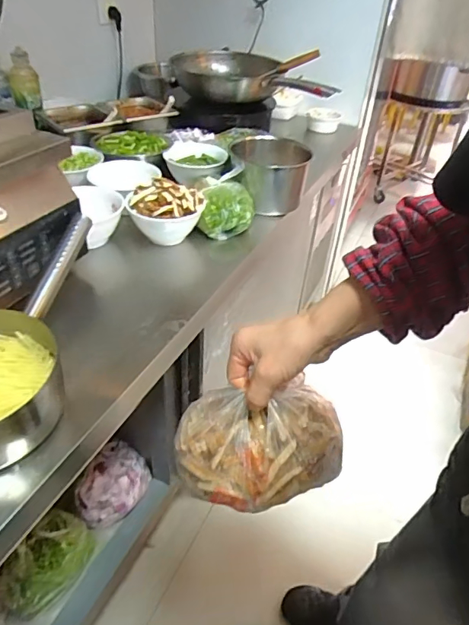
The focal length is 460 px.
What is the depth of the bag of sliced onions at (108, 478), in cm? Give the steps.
Edge pixels: (138, 453), (82, 520)
Actual size ≈ 19.8 cm
Apparent size = √((138 - 82)² + (520 - 453)²) = 87 px
Depth = focal length · actual size / apparent size = 460 · 19.8 / 87 = 104.7 cm
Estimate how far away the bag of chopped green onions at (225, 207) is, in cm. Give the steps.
Edge pixels: (225, 181), (225, 240)
Actual size ≈ 11.5 cm
Apparent size = 240 - 181 = 59 px
Depth = focal length · actual size / apparent size = 460 · 11.5 / 59 = 89.7 cm
